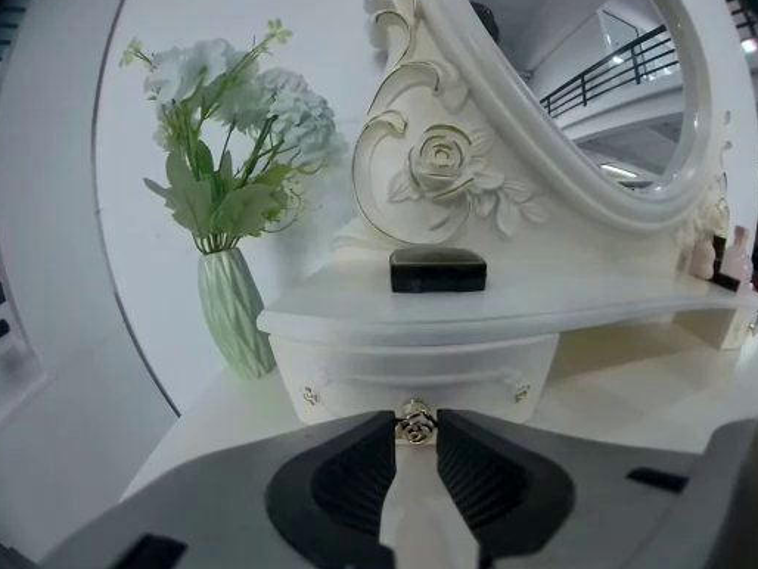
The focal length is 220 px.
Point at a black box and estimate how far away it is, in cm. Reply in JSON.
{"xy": [440, 270], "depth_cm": 14.2}
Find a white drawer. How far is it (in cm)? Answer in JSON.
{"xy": [412, 361], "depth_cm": 11.5}
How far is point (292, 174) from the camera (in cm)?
15.1
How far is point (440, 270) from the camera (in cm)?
14.2
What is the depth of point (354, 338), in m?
0.108
